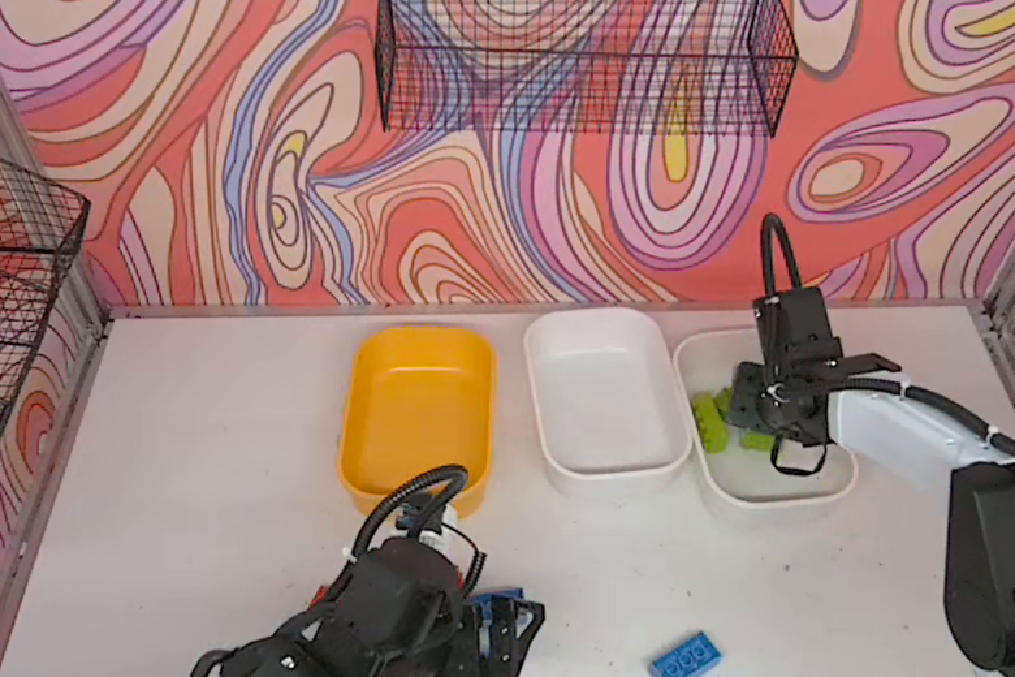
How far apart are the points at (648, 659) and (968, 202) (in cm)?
70.3
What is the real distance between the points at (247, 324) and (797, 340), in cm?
73.5
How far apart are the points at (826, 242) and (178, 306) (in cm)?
85.8
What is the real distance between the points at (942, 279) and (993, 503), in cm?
79.2
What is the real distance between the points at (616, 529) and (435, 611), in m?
0.433
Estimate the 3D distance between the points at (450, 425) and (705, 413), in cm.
29.7
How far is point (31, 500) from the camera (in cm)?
111.1
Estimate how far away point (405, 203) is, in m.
1.169
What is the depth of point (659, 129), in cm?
110.3
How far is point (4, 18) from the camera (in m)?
0.979
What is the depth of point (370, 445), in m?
1.100
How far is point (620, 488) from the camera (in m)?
1.069
